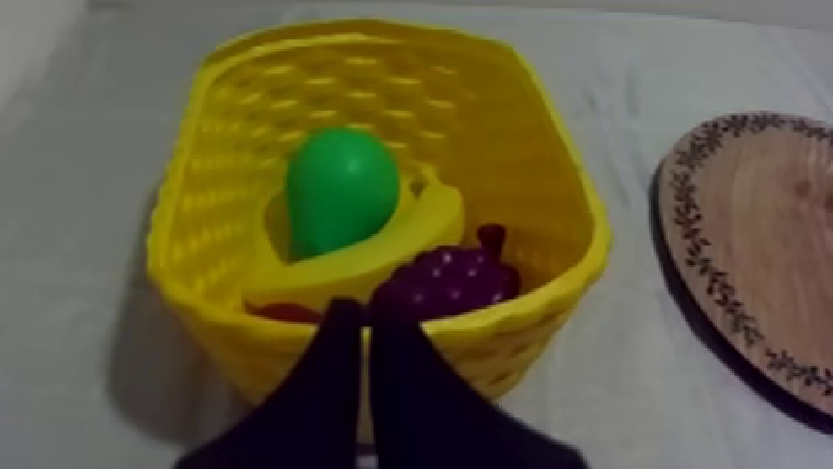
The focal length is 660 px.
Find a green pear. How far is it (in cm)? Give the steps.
Location: (341, 191)
Endpoints: (285, 195), (398, 188)
Apparent size = √((398 - 285)² + (195 - 188)²) = 113 px
Physical size ≈ 6.2 cm
Depth = focal length × physical size / apparent size = 660 × 6.2 / 113 = 36.2 cm
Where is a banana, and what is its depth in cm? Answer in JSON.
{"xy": [434, 220], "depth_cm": 35.0}
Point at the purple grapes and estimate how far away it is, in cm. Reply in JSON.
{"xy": [446, 282], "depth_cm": 29.0}
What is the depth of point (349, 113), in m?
0.412
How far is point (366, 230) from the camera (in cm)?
35.2
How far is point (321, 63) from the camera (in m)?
0.391
